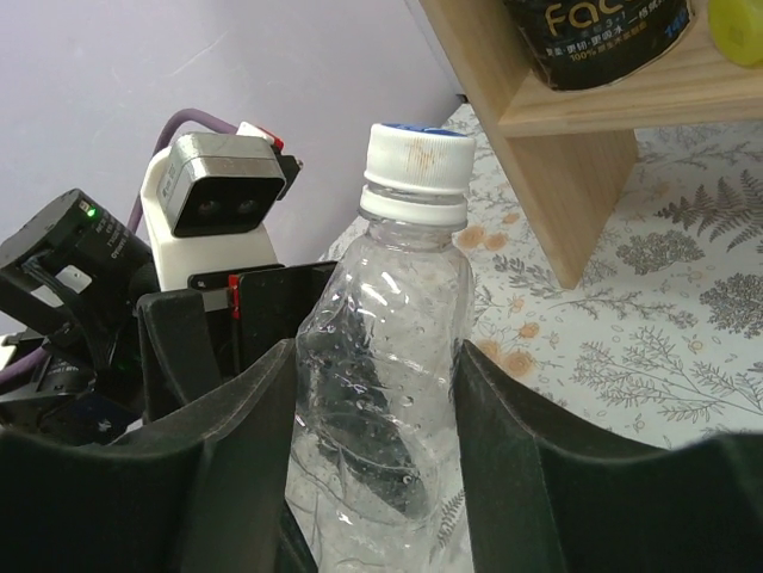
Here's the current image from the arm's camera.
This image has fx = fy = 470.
> If the robot must leave behind whichever item appears nearer the bottom of the photo, which of the bottle @ column 374, row 486 or the cap @ column 411, row 158 does it take?
a: the cap b: the bottle
a
> Reading the image from its top edge downward, does the cap @ column 411, row 158 come before the bottle @ column 374, row 486?
a: yes b: no
a
